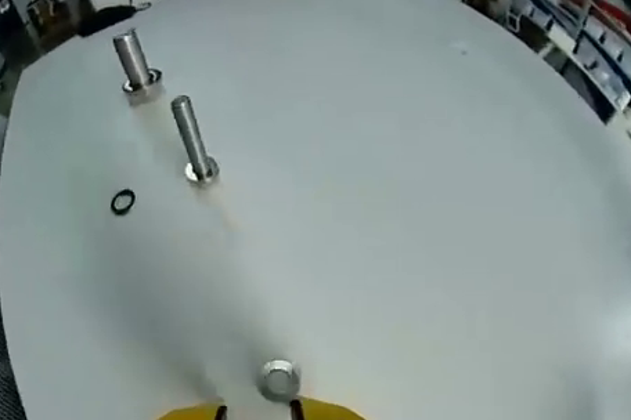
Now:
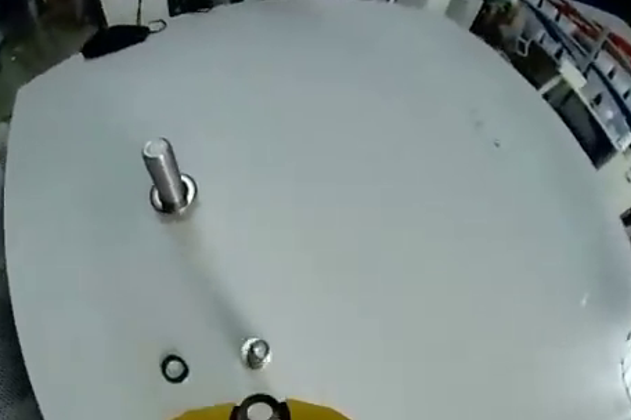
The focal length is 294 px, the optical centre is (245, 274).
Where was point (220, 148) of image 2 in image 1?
[190, 60]
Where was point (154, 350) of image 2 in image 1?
[110, 192]
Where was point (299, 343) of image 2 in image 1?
[255, 166]
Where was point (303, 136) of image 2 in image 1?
[263, 45]
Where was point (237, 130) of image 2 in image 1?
[205, 49]
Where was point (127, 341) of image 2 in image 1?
[89, 192]
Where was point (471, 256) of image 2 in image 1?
[445, 116]
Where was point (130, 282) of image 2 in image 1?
[101, 149]
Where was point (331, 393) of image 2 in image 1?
[296, 211]
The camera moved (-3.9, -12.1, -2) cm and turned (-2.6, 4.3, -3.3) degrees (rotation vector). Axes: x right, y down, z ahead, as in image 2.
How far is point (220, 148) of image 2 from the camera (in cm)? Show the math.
In image 1: (190, 60)
Lens distortion: too large to triangulate
Depth by eye ≈ 24.5 cm
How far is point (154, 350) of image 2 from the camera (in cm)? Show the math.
In image 1: (110, 192)
Lens distortion: too large to triangulate
Depth by eye ≈ 19.0 cm
